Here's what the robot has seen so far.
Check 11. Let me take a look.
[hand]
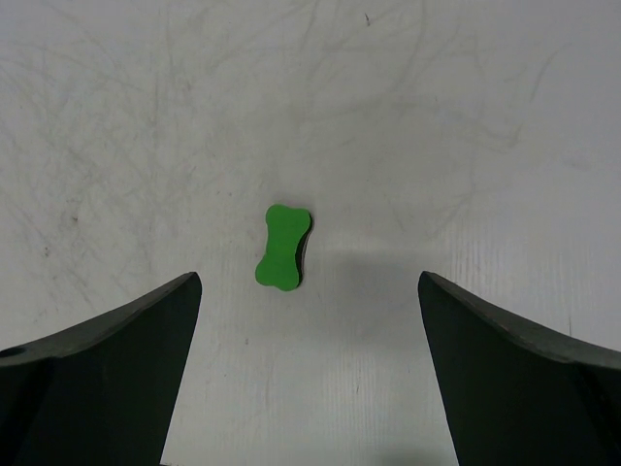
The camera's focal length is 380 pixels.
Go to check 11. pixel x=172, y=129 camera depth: 37.3 centimetres.
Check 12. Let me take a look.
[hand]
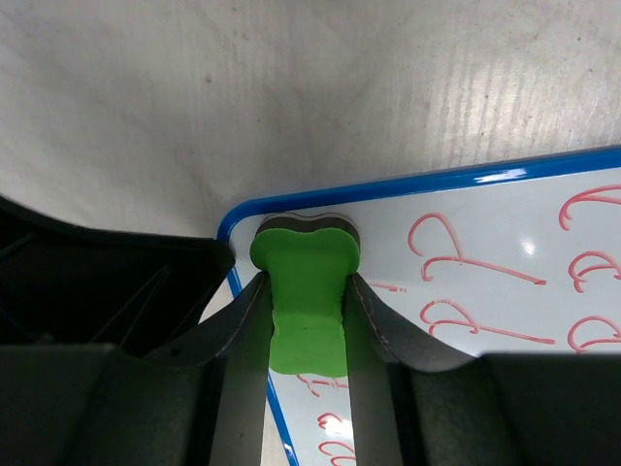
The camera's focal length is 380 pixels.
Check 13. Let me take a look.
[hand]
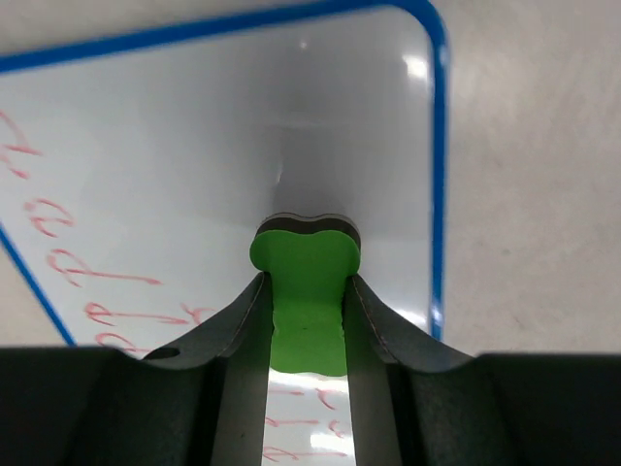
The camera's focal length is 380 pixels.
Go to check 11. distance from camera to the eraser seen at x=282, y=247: 32.2 centimetres.
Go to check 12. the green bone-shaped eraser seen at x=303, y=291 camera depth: 14.9 centimetres.
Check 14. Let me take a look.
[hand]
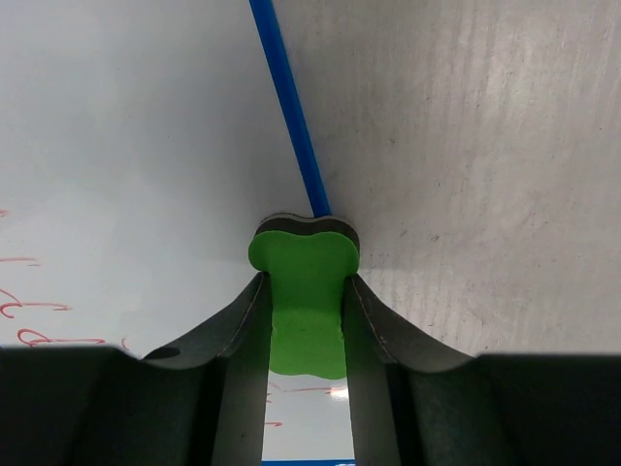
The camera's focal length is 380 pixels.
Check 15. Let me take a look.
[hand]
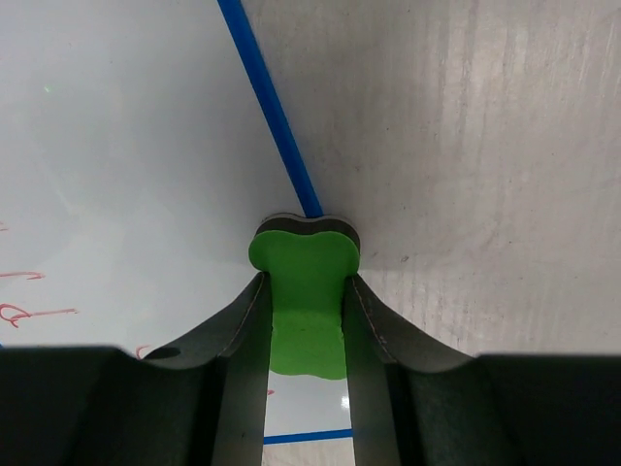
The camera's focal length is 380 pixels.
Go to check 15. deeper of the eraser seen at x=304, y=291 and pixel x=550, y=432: The eraser seen at x=304, y=291.
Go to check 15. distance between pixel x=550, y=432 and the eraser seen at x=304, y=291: 11.9 centimetres.
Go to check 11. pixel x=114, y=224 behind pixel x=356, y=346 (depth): 6.4 centimetres.
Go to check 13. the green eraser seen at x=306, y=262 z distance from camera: 14.3 centimetres.
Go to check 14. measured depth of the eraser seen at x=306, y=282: 14.4 centimetres.
